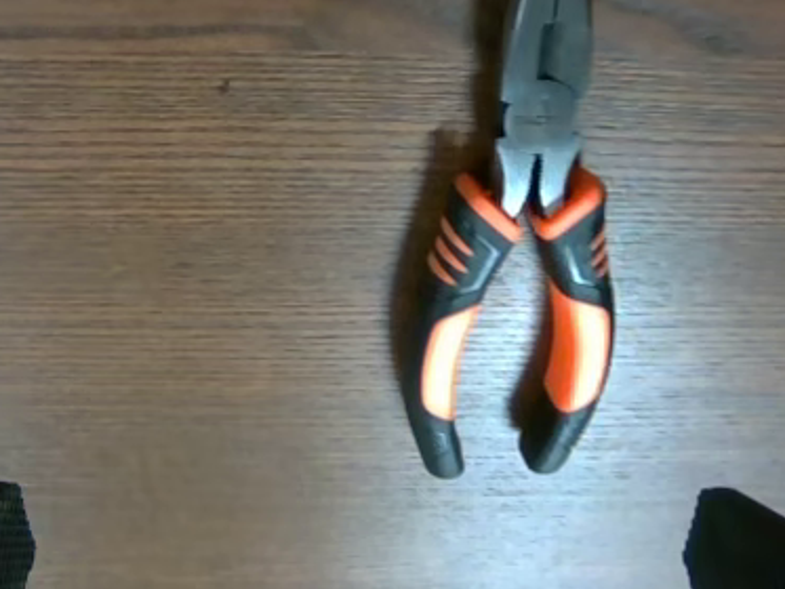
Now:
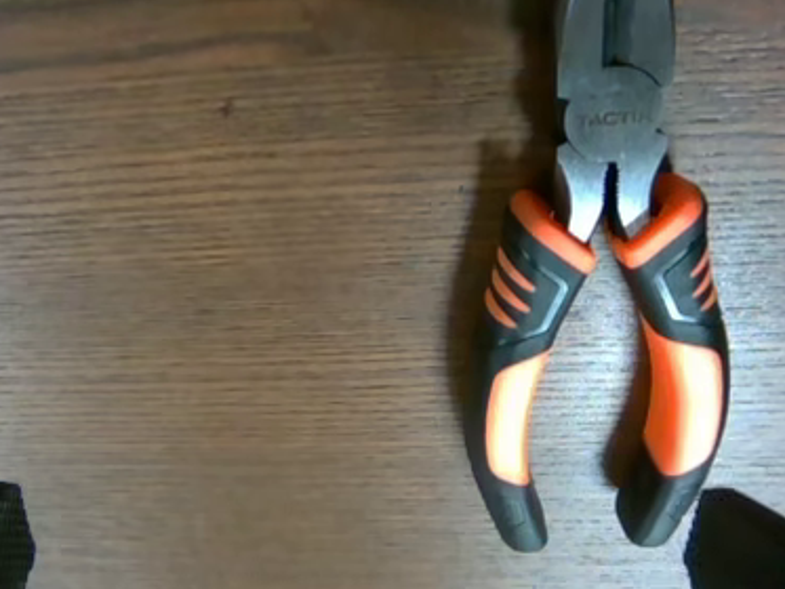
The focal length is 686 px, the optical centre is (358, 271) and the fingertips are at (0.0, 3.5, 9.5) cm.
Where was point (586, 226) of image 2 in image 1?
[515, 204]
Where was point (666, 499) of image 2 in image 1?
[560, 432]
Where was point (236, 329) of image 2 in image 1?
[210, 281]
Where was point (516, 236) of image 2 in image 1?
[459, 208]
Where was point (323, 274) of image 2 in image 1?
[290, 236]
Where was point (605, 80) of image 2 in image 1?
[537, 90]
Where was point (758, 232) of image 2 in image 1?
[640, 218]
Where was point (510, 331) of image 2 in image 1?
[449, 287]
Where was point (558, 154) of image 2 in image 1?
[497, 145]
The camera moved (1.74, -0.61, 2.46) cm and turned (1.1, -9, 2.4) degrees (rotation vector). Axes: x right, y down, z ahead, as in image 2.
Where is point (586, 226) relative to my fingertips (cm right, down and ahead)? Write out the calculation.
In image 1: (515, 204)
Lens distortion: small
Corrected for the turn = (515, 204) rotated by (-1.1, 9, -2.4) degrees = (630, 205)
Shift in x = 630 - 586 = 44 px
Pixels from centre = 630 - 358 = 272 px
Depth = (focal length × move right - pixels from centre × move ahead) / shift = (686 × 1.74 - 272 × 2.46) / 44 = (1193.64 - 669.12) / 44 = 524.52 / 44 = 11.9 cm
Right of the camera = (x - centre x) × depth / focal length = (586 - 358) × 11.9 / 686 = 4.0 cm
Down from the camera = (y - centre y) × depth / focal length = (226 - 271) × 11.9 / 686 = -0.8 cm
From the fingertips = (right, down, depth) - fingertips = (4.0, -0.8, 11.9) - (0.0, 3.5, 9.5) = (4.0, -4.3, 2.4) cm
Between the fingers? no
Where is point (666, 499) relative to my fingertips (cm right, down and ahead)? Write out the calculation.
In image 1: (560, 432)
Lens distortion: small
Corrected for the turn = (560, 432) rotated by (-1.1, 9, -2.4) degrees = (693, 445)
Shift in y = 445 - 499 = -54 px
Pixels from centre = 445 - 271 = 174 px
Depth = (focal length × move down - pixels from centre × move ahead) / shift = (686 × (-0.61) - 174 × 2.46) / (-54) = (-418.46 - 428.04) / (-54) = -846.5 / (-54) = 15.7 cm
Right of the camera = (x - centre x) × depth / focal length = (666 - 358) × 15.7 / 686 = 7.0 cm
Down from the camera = (y - centre y) × depth / focal length = (499 - 271) × 15.7 / 686 = 5.2 cm
From the fingertips = (right, down, depth) - fingertips = (7.0, 5.2, 15.7) - (0.0, 3.5, 9.5) = (7.0, 1.7, 6.2) cm
Between the fingers? no
